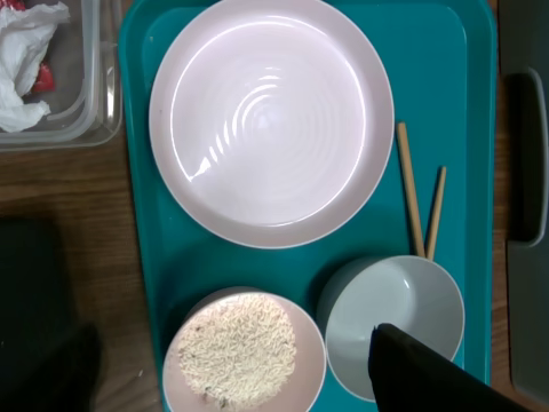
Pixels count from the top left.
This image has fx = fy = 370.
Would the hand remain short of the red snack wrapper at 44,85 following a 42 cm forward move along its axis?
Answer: Nope
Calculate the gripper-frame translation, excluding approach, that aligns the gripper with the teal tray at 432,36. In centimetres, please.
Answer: 16.5 right and 6.5 up
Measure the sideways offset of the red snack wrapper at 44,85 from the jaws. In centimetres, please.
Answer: 12.9 left
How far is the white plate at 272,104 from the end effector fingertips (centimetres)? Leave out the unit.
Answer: 22.3
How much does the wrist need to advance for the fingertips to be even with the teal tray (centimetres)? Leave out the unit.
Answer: 27.3
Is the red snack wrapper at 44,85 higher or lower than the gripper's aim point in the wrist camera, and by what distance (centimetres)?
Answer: 3.7 up
